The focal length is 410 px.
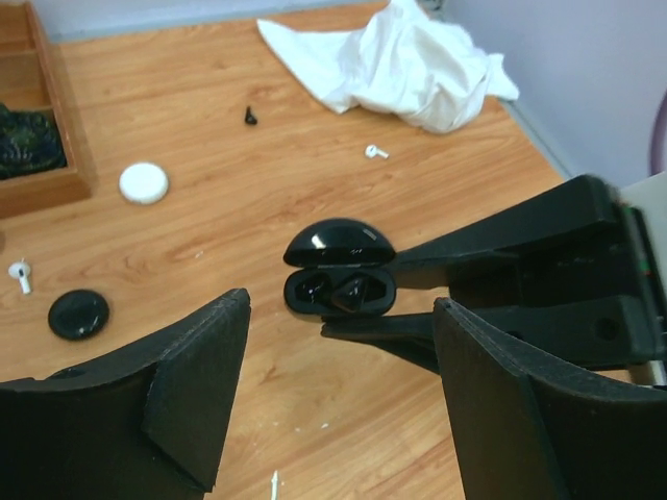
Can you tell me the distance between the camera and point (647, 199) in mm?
158

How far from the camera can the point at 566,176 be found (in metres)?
0.645

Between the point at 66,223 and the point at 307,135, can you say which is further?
the point at 307,135

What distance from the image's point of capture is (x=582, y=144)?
663 millimetres

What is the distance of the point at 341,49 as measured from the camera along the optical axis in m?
0.613

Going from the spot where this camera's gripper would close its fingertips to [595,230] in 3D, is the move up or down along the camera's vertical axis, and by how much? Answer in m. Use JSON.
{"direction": "up", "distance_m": 0.027}

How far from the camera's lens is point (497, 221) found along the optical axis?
17.5cm

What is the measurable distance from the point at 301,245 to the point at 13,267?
364 millimetres

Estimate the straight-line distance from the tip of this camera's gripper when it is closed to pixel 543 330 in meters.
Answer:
0.078

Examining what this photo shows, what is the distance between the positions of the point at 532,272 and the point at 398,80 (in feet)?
1.399

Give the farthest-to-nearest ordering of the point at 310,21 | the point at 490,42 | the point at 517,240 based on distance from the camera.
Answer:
the point at 490,42 > the point at 310,21 > the point at 517,240

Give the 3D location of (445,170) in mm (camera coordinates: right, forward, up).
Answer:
(147, 566, 116)

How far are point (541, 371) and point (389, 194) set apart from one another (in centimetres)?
45.7

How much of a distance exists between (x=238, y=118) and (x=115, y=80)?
161mm

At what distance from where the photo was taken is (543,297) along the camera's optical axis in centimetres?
17.7

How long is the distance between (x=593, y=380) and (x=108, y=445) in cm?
8.5

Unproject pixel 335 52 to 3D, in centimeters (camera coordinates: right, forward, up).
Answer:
(-0.7, 61.6, 30.6)

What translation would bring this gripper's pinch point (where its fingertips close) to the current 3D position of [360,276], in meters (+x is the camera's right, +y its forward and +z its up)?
(0.009, 0.023, 0.009)

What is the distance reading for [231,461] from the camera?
357 millimetres

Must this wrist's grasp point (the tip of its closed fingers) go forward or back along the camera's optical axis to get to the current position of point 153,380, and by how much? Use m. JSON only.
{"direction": "back", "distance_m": 0.072}

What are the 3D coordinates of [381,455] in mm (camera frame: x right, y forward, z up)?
(40, 385, -192)

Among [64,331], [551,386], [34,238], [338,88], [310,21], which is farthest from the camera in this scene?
[310,21]

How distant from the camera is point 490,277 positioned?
203mm

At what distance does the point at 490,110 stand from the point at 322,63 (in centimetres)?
27.4

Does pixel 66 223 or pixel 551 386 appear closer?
pixel 551 386

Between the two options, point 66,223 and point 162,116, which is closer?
point 66,223

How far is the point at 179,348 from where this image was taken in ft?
0.300
